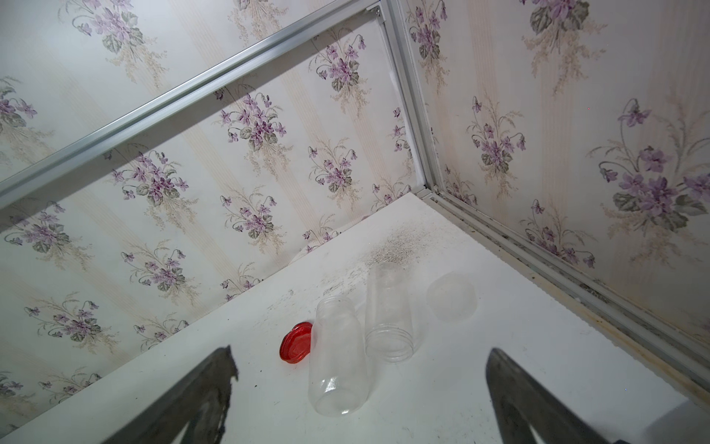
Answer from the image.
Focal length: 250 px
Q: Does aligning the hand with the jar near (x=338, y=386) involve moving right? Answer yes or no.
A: no
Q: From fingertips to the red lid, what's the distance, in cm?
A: 36.8
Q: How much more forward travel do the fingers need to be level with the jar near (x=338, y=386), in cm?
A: 11.2
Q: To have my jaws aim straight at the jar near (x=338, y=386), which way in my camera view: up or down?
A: down
